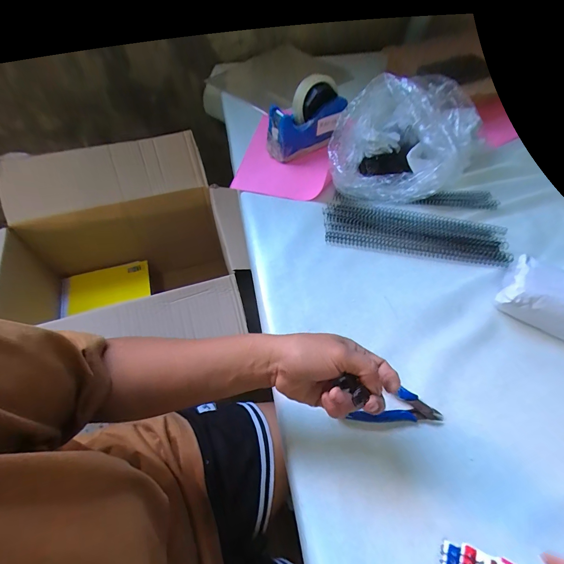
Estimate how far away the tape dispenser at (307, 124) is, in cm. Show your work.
Opposite edges: (267, 151), (337, 90)
Real span: about 17.7 cm
Span in the image = sqrt((337 - 267)^2 + (151 - 90)^2) = 93 px
Focal length: about 300 px
Distance from the camera = focal length * real span / span in the image = 300 * 17.7 / 93 = 57.1 cm
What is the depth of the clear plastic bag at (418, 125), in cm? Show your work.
Opposite edges: (329, 140), (481, 140)
Real span: about 25.6 cm
Span in the image = 481 - 329 = 152 px
Distance from the camera = focal length * real span / span in the image = 300 * 25.6 / 152 = 50.5 cm
